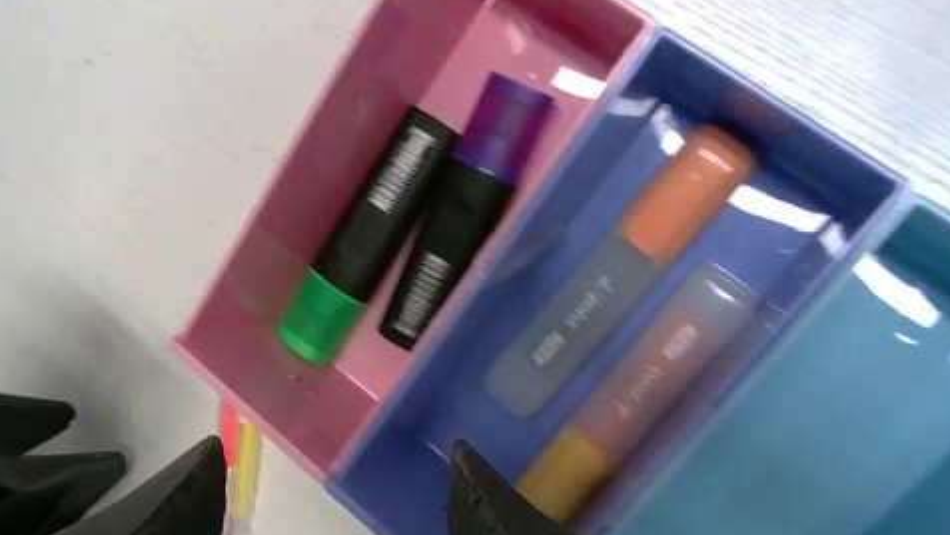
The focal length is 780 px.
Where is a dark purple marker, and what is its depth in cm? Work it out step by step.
Location: (475, 184)
Edge pixels: (401, 343), (522, 85)
Apparent size = √((522 - 401)² + (343 - 85)²) = 285 px
Real size ≈ 10.2 cm
Depth = focal length · real size / apparent size = 780 · 10.2 / 285 = 27.9 cm
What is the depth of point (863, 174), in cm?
19.8
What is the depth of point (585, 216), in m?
0.280
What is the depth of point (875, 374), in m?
0.252
